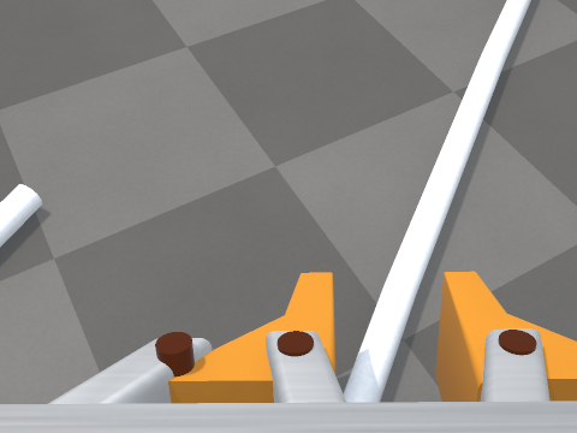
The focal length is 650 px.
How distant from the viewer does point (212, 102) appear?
159 mm

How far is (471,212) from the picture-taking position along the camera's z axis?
0.135 m

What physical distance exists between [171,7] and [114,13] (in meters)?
0.015

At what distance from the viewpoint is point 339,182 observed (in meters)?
0.141

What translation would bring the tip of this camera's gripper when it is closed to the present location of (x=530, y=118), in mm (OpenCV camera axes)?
(41, -41, 46)

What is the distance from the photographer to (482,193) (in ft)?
0.453

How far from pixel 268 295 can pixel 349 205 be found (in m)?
0.027

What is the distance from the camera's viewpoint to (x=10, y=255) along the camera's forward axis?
13.2 centimetres

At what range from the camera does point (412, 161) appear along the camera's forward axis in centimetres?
14.5

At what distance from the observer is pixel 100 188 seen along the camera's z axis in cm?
14.3

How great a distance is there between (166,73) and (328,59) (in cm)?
4.1

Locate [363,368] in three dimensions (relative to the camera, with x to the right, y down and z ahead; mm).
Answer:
(12, 25, 108)

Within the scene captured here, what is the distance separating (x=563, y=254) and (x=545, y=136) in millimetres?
33

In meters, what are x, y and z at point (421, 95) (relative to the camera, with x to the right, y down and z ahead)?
(0.032, -0.029, 0.158)

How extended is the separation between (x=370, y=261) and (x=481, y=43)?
0.077 m

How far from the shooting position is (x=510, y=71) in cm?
16.3

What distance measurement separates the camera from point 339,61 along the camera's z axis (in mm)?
167

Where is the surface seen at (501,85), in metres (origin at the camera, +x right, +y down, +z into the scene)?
(0.053, -0.032, 0.159)

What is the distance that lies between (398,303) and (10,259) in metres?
0.077
